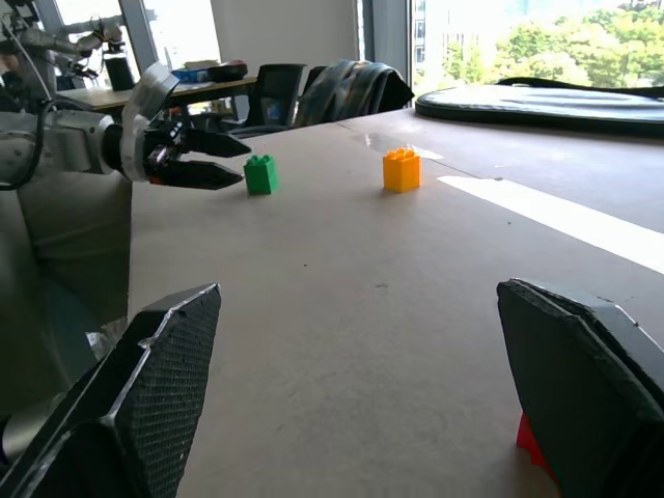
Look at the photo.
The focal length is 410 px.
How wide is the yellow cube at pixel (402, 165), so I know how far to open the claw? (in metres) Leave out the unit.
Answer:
0.042
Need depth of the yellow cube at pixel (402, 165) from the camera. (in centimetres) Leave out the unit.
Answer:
44.6
